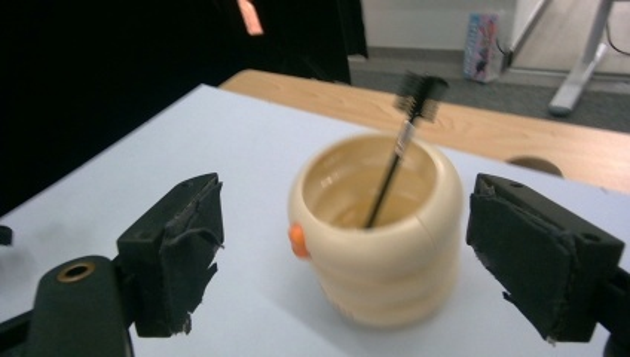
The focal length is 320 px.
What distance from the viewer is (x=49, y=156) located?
1022mm

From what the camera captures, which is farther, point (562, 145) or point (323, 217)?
point (562, 145)

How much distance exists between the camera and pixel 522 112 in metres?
1.251

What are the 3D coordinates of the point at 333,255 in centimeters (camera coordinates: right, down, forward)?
(1.0, 4.0, 16.7)

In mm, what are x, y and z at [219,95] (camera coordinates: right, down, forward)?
(-164, -141, 555)

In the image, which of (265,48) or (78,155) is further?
(265,48)

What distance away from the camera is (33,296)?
33.3 centimetres

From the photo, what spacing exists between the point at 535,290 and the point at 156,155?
49.1 centimetres

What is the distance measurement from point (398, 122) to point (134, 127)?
1113mm

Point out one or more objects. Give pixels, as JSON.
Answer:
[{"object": "thin black brush", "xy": [397, 152]}, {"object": "cream ribbed cup", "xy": [376, 226]}]

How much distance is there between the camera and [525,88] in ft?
4.428

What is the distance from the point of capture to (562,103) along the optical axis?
1.165 meters

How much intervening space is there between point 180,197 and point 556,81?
65.12 inches

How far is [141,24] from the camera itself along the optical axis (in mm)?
1118

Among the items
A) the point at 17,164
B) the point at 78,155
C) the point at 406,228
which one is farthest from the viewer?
the point at 78,155

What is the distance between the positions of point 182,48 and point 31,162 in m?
0.636

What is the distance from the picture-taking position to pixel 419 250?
16.1cm

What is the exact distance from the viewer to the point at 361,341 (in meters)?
0.216
